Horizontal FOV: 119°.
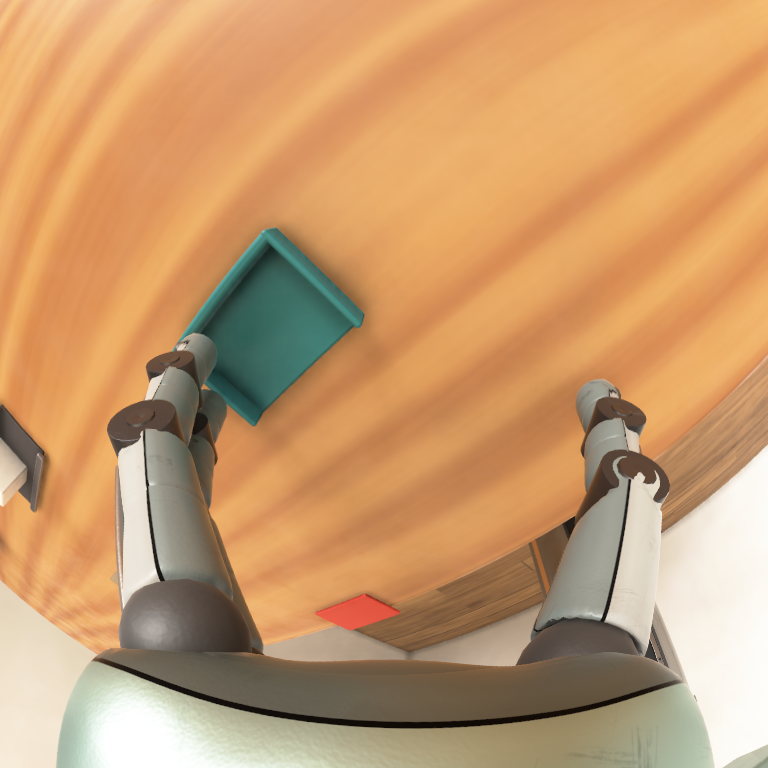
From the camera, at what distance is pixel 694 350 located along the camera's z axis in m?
0.144

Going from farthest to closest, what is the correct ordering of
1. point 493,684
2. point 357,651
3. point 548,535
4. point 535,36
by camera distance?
point 357,651 → point 548,535 → point 535,36 → point 493,684

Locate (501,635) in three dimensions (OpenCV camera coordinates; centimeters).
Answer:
(69.4, 148.5, 176.1)

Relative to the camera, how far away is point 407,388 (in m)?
0.161

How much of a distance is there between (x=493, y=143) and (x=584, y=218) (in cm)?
4.7

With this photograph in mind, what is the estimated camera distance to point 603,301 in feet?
0.452

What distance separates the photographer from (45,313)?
5.83 inches

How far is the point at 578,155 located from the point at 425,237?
0.235ft

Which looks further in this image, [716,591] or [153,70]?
[716,591]

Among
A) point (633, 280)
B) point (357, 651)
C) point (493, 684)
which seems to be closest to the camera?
point (493, 684)

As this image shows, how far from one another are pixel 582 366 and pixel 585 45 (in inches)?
5.61

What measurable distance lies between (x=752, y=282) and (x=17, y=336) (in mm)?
439

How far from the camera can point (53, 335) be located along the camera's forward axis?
0.155 meters

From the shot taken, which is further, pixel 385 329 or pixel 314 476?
pixel 314 476

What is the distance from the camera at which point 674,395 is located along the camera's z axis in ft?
0.515

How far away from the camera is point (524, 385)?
158mm

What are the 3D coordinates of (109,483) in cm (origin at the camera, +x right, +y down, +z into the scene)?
(-19.6, 7.1, 20.7)

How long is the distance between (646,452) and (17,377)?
41.4 centimetres

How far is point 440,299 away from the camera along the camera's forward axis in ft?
0.467

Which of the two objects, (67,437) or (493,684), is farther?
(67,437)

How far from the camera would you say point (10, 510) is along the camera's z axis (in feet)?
0.856

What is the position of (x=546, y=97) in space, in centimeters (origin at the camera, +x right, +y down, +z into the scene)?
(6.1, -10.8, 10.1)
